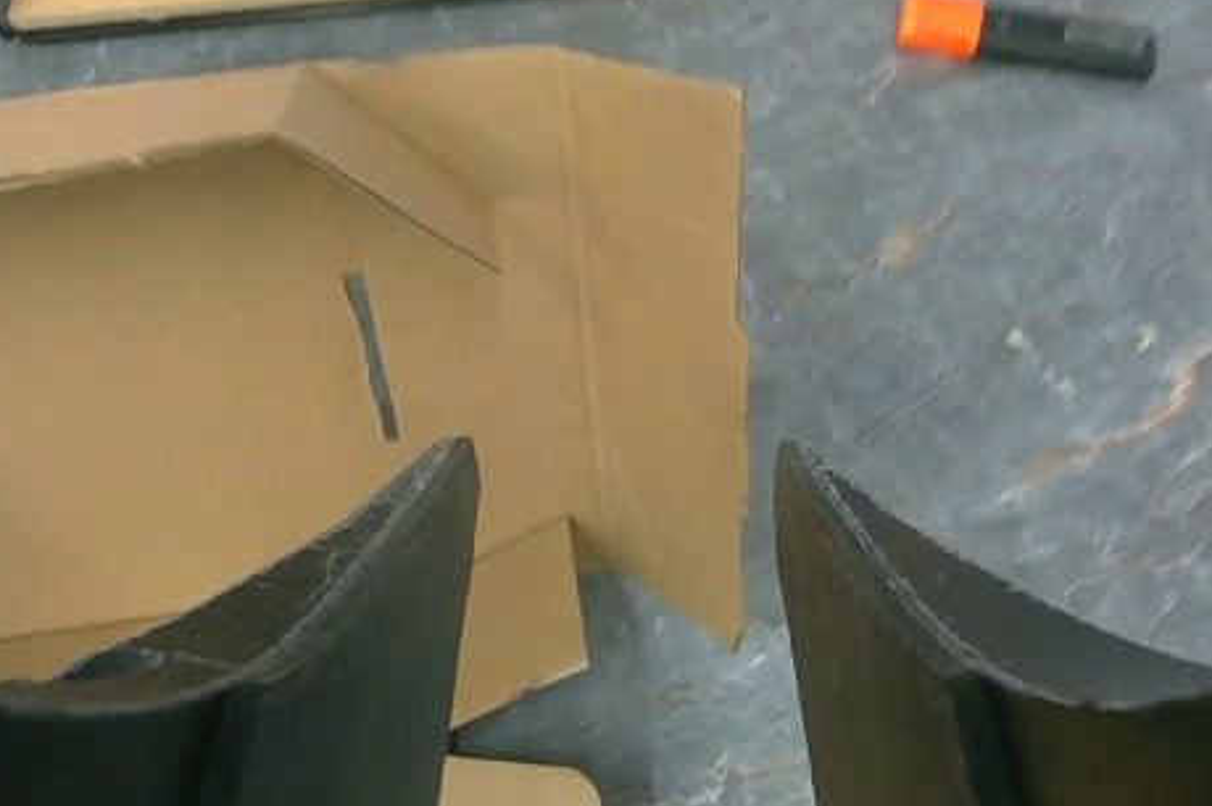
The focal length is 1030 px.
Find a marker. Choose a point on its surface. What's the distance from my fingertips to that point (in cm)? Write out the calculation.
Where the fingertips would meet: pixel (625, 468), depth ~ 14.9 cm
Marker: pixel (955, 25), depth ~ 42.9 cm
Forward = object depth - fingertip depth = 42.9 - 14.9 = 28.0 cm
Right of the fingertips ~ 13.4 cm
Down from the fingertips ~ -14.6 cm
Total distance = sqrt(forward**2 + right**2 + down**2) = sqrt(28.0**2 + 13.4**2 + (-14.6)**2) = 34.3 cm
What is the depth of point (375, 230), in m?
0.284
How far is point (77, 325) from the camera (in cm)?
28.8
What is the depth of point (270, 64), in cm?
46.2
